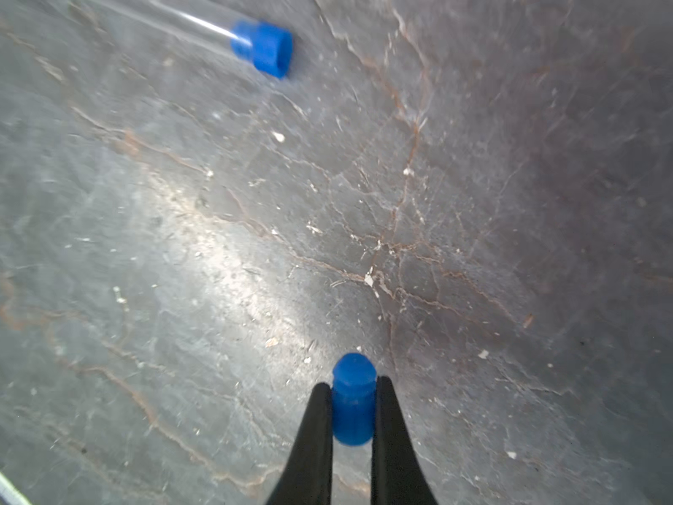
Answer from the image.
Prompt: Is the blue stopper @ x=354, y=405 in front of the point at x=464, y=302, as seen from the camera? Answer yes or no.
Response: yes

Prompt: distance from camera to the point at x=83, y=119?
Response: The point at x=83, y=119 sits about 12.7cm away.

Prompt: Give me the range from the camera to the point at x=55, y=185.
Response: 13.2cm or so.

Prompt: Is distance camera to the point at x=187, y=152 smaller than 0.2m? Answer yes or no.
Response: yes

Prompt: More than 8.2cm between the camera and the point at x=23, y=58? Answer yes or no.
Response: yes

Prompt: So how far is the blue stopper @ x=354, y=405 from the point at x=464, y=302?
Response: Roughly 7.4cm.

